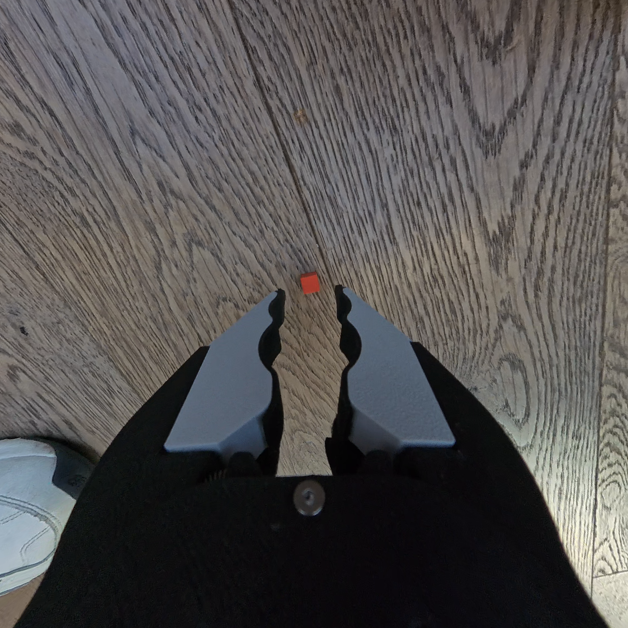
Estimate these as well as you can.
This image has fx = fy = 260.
[INFO] the spot at pixel <98, 518>/the spot at pixel <233, 162> closer to camera: The spot at pixel <98, 518>
[INFO] greater camera distance (the spot at pixel <541, 466>, the spot at pixel <502, 8>): The spot at pixel <541, 466>
[INFO] d(the spot at pixel <98, 518>, the spot at pixel <568, 470>): 345 mm
[INFO] the spot at pixel <568, 470> z distance from camera: 238 mm
[INFO] the spot at pixel <600, 78> camera range: 132 mm
[INFO] d(the spot at pixel <334, 382>, the spot at pixel <541, 466>): 209 mm
[INFO] the spot at pixel <334, 382> depth value: 199 mm
